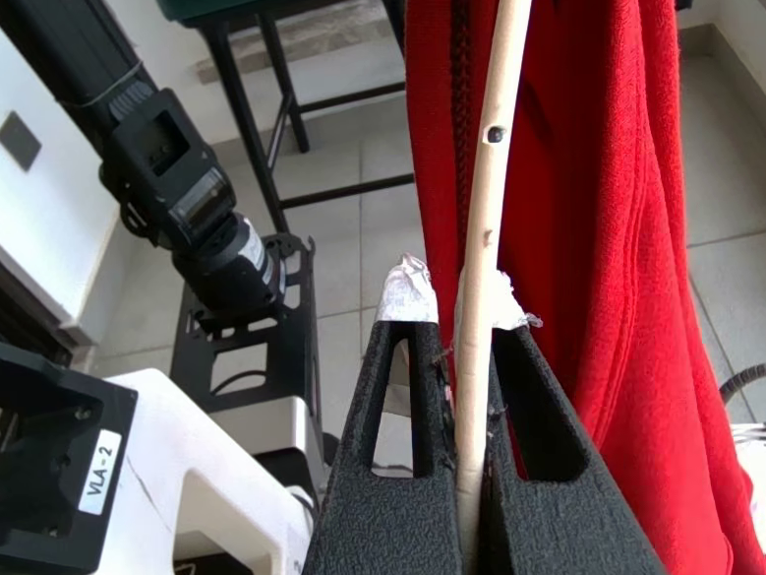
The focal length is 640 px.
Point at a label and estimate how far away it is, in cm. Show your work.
Position in the image: (96, 487)
Edge pixels: (89, 513), (112, 431)
Span in the image = √((112 - 89)² + (513 - 431)²) = 85 px
Physical span ≈ 3.8 cm
Distance from the camera = focal length × physical span / span in the image = 640 × 3.8 / 85 = 28.6 cm
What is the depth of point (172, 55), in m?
1.626
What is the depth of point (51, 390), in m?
0.298
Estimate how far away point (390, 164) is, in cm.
152.8
